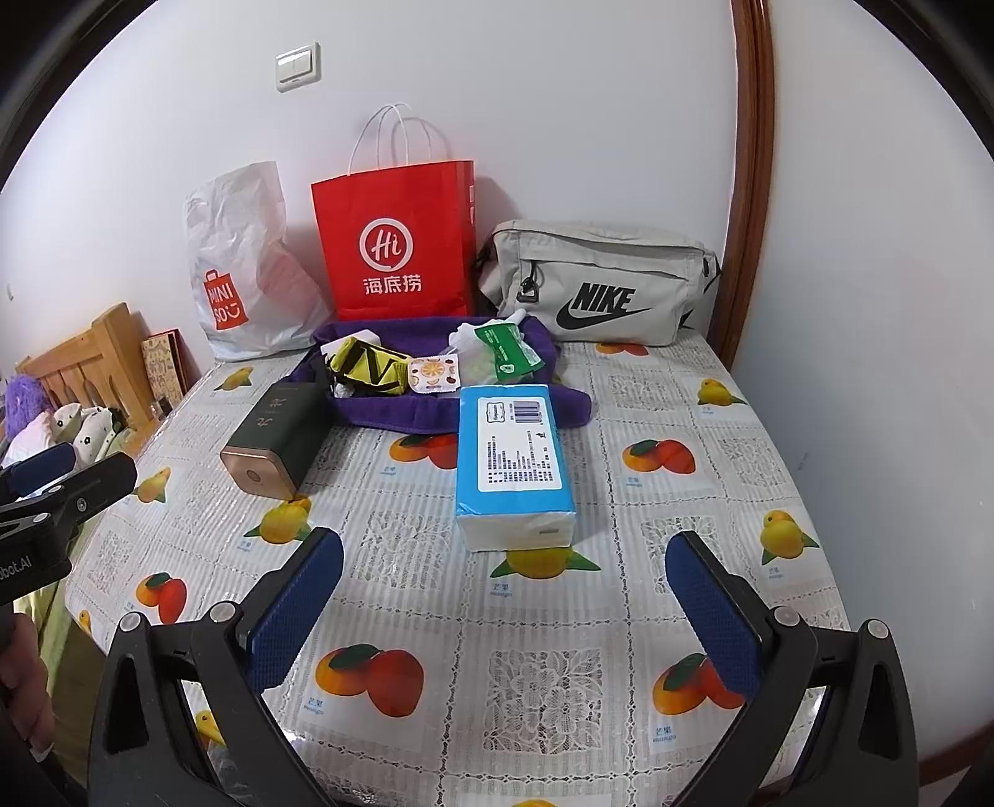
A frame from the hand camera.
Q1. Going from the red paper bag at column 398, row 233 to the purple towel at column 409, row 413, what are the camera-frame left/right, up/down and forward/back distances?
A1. 5.2cm right / 26.5cm down / 9.0cm back.

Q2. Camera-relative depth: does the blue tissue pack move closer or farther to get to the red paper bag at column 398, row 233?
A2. Farther.

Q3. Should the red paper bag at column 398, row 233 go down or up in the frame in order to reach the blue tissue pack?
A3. Down.

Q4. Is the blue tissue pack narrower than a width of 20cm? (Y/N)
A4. Y.

